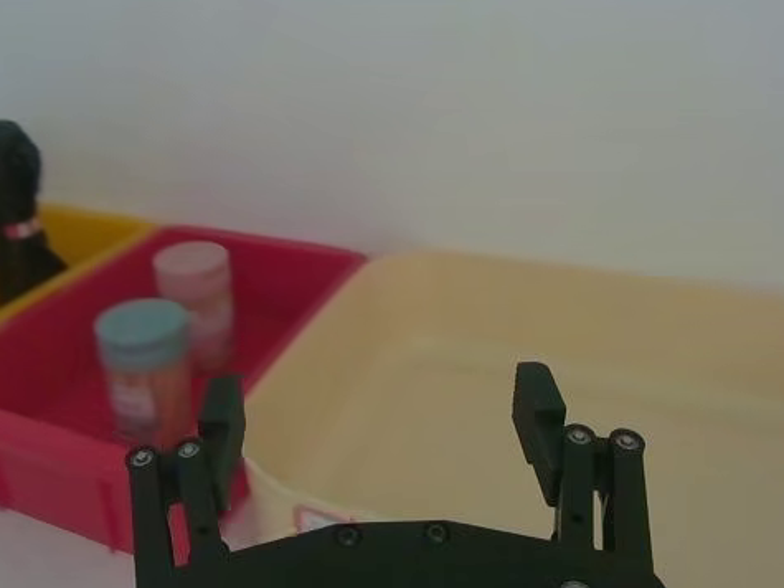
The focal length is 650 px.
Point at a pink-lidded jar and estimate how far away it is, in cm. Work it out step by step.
Location: (193, 278)
Opposite edges: (189, 241), (201, 368)
Size in pixels = sqrt((201 - 189)^2 + (368 - 241)^2) = 128 px
Physical size: about 8.7 cm
Distance = focal length * physical size / size in pixels = 650 * 8.7 / 128 = 44.2 cm
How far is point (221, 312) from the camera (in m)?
0.439
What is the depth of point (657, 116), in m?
0.383
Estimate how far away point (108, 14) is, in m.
0.483
